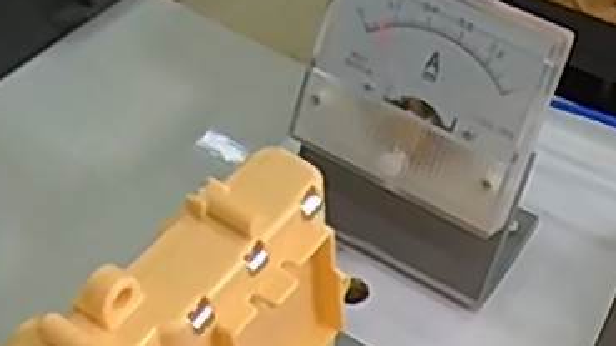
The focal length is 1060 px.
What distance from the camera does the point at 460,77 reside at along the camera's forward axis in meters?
0.269

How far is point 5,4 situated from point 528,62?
0.253 meters

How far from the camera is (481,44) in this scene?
0.263 metres

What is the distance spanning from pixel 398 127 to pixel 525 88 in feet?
0.120

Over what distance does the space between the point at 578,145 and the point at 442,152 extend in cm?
6.9

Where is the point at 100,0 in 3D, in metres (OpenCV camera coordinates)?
(-0.089, -0.075, 0.472)

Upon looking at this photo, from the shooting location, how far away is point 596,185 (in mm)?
314

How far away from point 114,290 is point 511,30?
11.9 centimetres

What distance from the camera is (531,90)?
25.9cm

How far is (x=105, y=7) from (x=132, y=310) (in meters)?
0.297

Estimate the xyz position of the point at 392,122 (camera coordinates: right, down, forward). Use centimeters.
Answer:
(2.2, -1.3, 27.9)

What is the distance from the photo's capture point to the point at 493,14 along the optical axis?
259 millimetres

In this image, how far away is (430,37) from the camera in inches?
10.66

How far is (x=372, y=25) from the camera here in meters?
0.277

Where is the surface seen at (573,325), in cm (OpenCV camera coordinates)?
(7.3, 4.2, 28.7)

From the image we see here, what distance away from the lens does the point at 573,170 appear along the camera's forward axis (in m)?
0.317

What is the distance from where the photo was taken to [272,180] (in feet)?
0.716

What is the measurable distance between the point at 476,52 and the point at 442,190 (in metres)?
0.037
